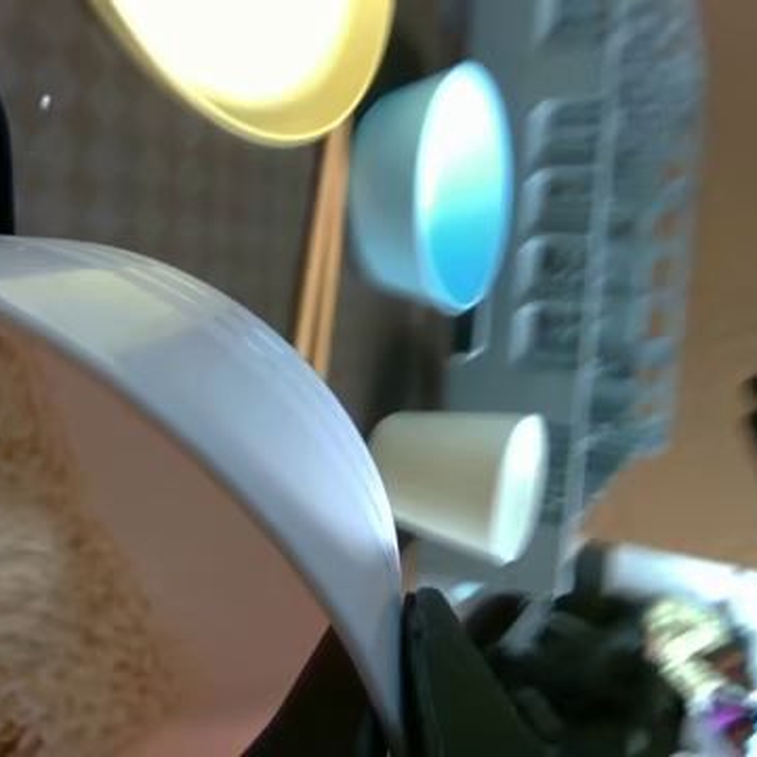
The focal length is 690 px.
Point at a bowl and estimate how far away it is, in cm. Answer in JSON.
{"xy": [417, 234], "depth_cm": 30.6}
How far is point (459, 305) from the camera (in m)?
0.358
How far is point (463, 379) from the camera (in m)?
0.435
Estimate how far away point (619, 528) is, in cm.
104.4
